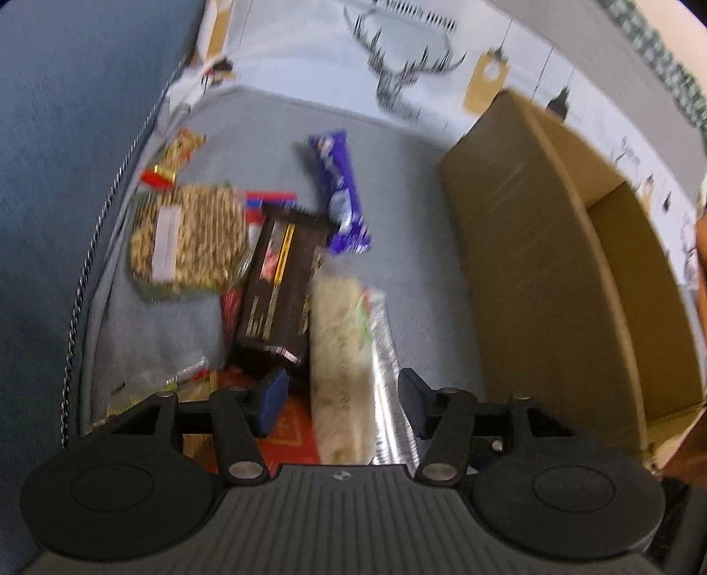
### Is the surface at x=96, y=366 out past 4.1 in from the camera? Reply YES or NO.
YES

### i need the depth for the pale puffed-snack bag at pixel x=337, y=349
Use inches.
6.1 in

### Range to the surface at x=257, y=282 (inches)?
7.3 in

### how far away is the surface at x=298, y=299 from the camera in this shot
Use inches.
7.4 in

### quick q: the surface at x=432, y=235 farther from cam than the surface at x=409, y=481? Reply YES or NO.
YES

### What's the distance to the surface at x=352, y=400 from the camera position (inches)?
5.8 in

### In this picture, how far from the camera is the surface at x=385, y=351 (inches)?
8.9 in

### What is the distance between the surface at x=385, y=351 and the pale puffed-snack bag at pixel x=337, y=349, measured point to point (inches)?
3.1 in

